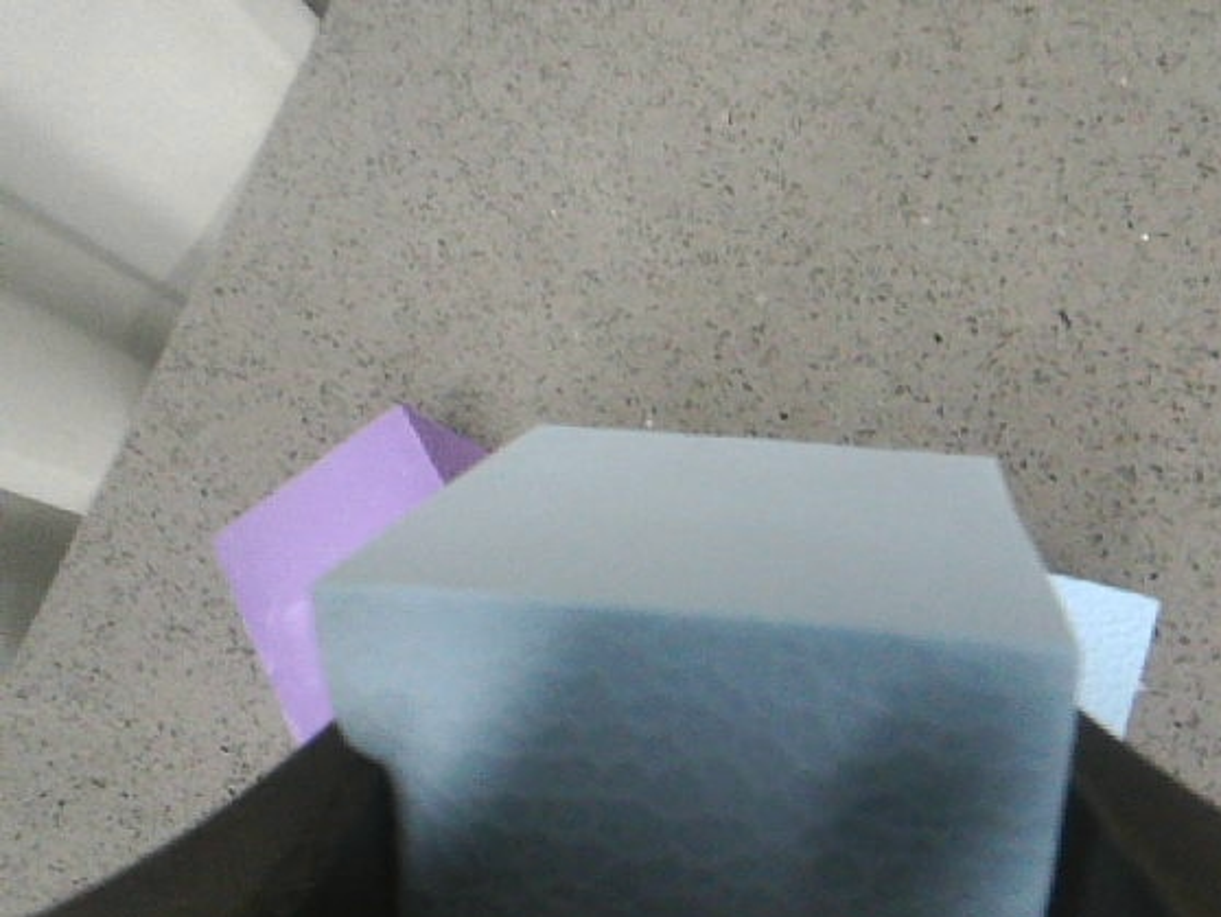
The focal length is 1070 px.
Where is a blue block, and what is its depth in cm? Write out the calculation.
Location: (712, 705)
Edge pixels: (351, 738), (1071, 738)
Apparent span = 1071 − 351 = 720 px
Physical span ≈ 5.6 cm
Depth = focal length × physical span ÷ apparent span = 1070 × 5.6 ÷ 720 = 8.3 cm
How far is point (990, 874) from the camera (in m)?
0.08
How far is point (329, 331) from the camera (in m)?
0.34
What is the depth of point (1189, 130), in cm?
28.4
